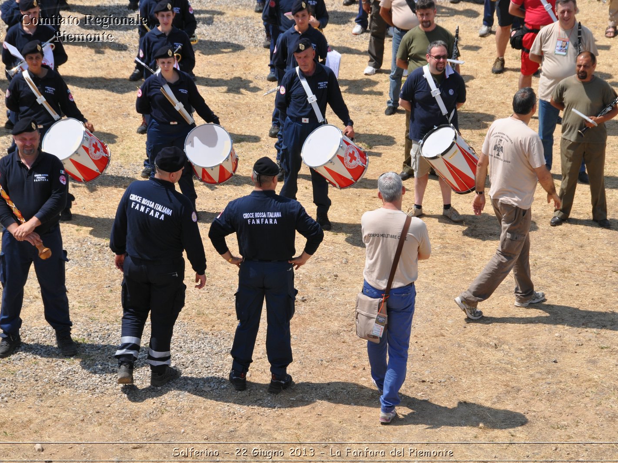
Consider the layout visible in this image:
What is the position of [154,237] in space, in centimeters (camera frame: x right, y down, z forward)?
(-124, 5, 1158)

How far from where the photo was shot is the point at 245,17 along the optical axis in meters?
34.1

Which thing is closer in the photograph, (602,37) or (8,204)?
(8,204)

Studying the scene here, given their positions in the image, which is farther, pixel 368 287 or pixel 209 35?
pixel 209 35

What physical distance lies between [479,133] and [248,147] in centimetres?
388

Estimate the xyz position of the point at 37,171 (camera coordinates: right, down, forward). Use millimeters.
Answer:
(-2376, -523, 12585)

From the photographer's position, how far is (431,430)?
11185 mm

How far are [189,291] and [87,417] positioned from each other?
4.32 metres

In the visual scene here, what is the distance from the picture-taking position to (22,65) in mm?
18245

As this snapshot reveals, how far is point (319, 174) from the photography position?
17453 millimetres

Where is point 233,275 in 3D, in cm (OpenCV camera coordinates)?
(-87, 51, 1641)

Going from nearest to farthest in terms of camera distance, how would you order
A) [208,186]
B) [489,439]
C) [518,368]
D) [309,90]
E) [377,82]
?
[489,439], [518,368], [309,90], [208,186], [377,82]

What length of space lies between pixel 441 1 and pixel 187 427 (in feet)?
82.0

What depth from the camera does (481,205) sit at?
1438 cm

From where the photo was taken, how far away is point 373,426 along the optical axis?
37.3ft

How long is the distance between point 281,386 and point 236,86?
15604mm

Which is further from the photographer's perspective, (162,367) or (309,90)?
(309,90)

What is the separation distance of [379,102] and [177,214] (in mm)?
15009

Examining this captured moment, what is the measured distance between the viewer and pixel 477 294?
14.4 m

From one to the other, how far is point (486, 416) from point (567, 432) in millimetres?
789

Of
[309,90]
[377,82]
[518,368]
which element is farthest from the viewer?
[377,82]

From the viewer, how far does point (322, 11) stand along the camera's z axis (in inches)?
960

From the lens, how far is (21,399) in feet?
39.1
